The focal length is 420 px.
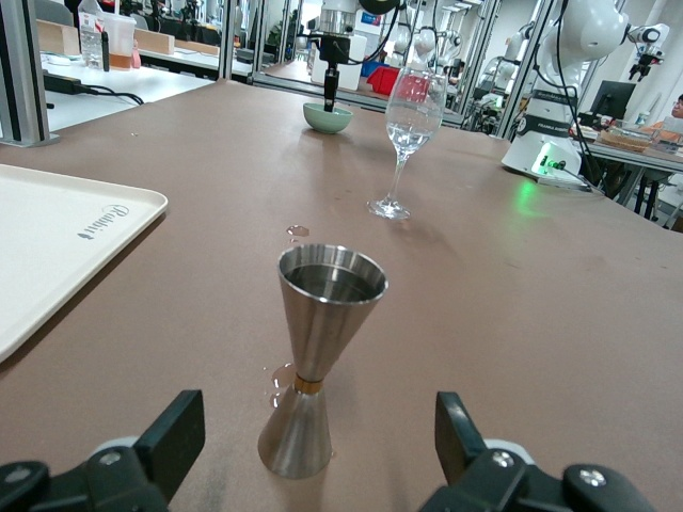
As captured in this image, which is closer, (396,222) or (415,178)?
(396,222)

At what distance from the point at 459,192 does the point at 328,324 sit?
0.699 meters

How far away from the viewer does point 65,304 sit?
0.970 ft

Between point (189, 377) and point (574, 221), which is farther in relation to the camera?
point (574, 221)

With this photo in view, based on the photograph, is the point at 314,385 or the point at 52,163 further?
the point at 52,163

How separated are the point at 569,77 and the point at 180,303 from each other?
42.43 inches

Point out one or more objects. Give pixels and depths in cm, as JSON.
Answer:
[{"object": "jigger", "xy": [320, 352], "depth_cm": 18.0}]

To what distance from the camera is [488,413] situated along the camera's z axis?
0.282 meters

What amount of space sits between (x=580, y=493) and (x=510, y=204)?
774 millimetres

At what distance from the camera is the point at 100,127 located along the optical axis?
71.9 centimetres

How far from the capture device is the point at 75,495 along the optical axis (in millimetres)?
100

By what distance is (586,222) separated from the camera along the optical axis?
2.609 ft

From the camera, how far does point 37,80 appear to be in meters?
0.542

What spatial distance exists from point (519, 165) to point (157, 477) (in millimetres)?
1160

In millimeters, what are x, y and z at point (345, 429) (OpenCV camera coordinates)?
(0, 101, 247)

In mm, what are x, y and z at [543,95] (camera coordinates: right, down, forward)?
(501, -417, 1034)

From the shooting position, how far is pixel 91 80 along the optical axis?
1.130 metres

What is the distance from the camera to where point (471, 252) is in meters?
0.537
